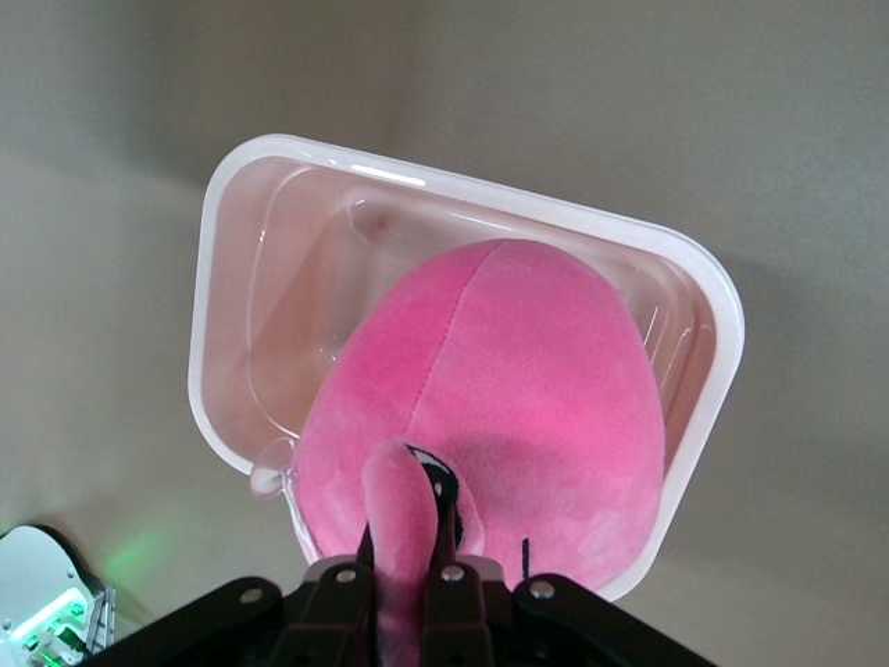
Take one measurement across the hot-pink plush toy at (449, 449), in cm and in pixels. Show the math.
True size ≈ 14.0 cm
Endpoints: (301, 511), (649, 368)
Size in the image = sqrt((649 - 301)^2 + (511 - 368)^2) = 376 px
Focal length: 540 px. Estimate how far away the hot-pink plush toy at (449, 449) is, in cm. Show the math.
Distance from the camera = focal length * true size / size in the image = 540 * 14.0 / 376 = 20.1 cm
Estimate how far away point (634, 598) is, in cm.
46.9
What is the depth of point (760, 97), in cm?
35.5
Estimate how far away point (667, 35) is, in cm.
36.4
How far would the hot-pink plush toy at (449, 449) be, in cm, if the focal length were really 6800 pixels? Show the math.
Distance from the camera = focal length * true size / size in the image = 6800 * 14.0 / 376 = 253.2 cm
